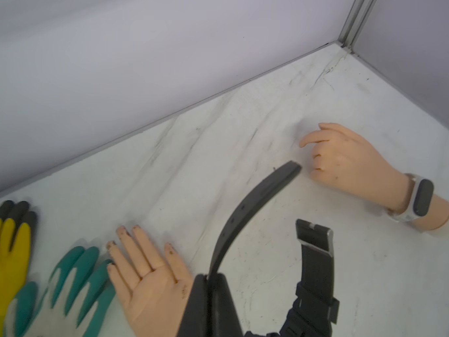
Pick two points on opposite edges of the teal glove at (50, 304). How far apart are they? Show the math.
Actual size ≈ 12.4 cm
Edges: (10, 304), (109, 304)
Size in the image = 109 - 10 = 99 px
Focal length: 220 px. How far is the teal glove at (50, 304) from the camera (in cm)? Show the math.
Depth = focal length * actual size / size in the image = 220 * 12.4 / 99 = 27.6 cm
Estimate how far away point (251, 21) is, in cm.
40.6
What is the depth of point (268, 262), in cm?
31.1
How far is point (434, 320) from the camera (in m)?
0.27
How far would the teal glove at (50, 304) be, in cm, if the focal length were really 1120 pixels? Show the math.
Depth = focal length * actual size / size in the image = 1120 * 12.4 / 99 = 140.3 cm
